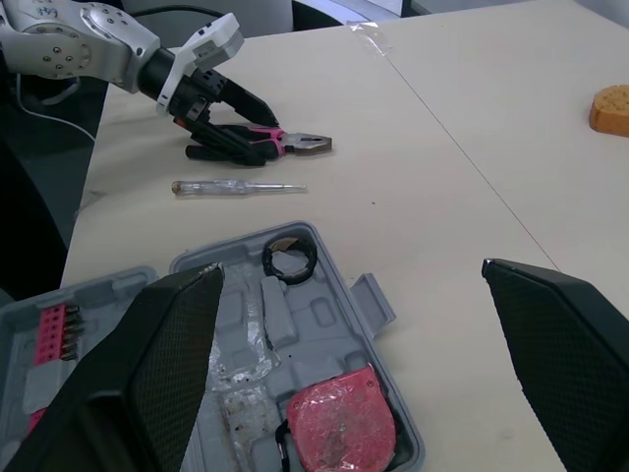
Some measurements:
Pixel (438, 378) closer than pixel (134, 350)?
no
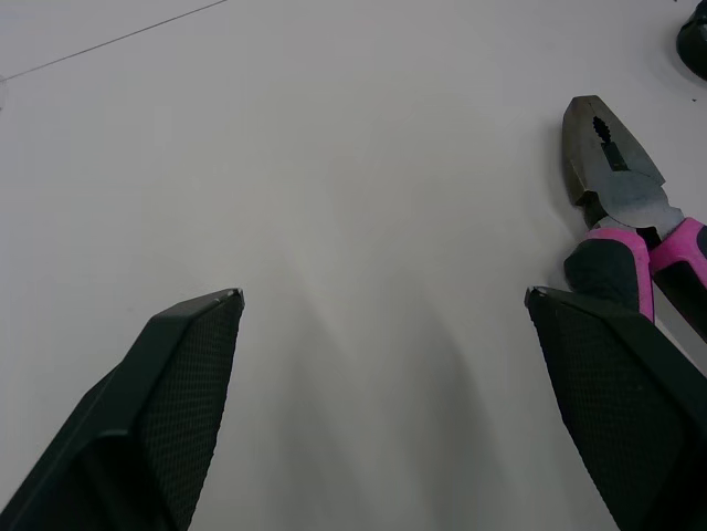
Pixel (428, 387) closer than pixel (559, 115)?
yes
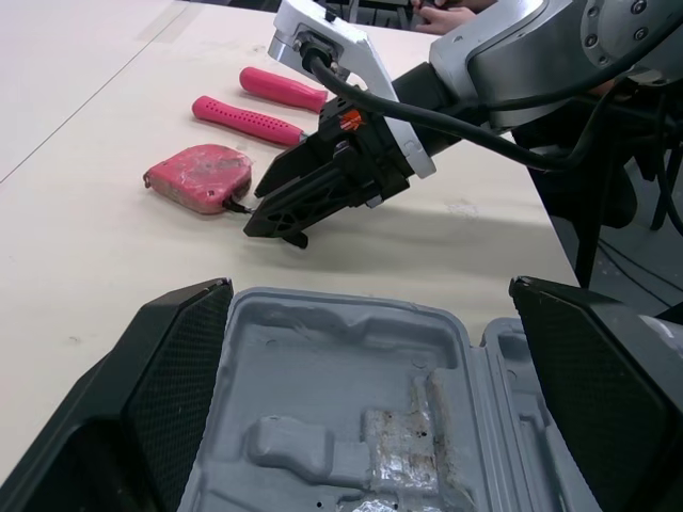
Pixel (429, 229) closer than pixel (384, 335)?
no
